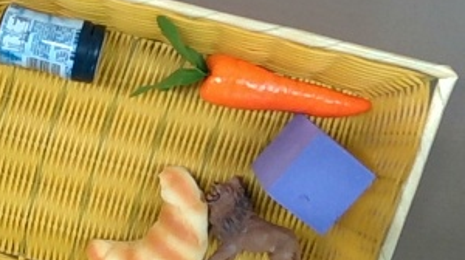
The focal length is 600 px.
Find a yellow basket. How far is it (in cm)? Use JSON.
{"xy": [24, 166], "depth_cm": 51.6}
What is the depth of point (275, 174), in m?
0.45
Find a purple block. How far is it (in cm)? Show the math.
Pixel: (303, 167)
Endpoints: (272, 142), (348, 207)
Size in the image = √((348 − 272)² + (207 − 142)²) = 100 px
Physical size ≈ 7.6 cm
Depth = focal length × physical size / size in the image = 600 × 7.6 / 100 = 45.6 cm
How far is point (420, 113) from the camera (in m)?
0.44
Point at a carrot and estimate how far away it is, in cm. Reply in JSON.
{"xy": [233, 82], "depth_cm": 46.3}
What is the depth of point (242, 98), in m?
0.47
